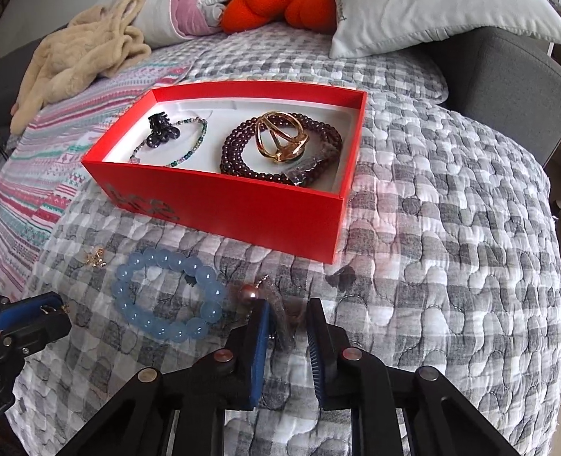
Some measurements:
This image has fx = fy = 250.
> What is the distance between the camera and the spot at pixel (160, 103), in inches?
7.3
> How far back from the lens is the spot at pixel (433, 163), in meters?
0.174
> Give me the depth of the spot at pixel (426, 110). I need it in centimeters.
21.8
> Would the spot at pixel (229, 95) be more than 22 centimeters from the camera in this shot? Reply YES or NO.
NO.
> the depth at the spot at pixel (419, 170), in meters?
0.171
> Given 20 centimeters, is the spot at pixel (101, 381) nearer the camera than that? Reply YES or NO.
YES.
